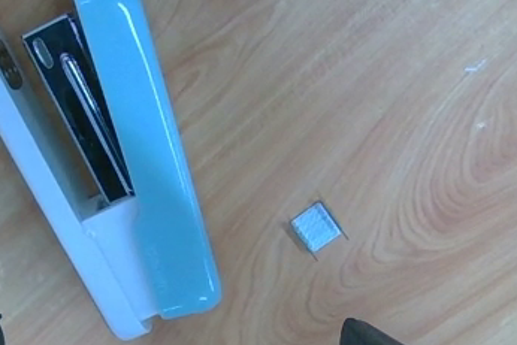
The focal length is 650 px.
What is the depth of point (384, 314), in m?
0.232
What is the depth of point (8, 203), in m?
0.213
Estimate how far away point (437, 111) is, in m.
0.204
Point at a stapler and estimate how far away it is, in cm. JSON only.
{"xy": [105, 169], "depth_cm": 18.7}
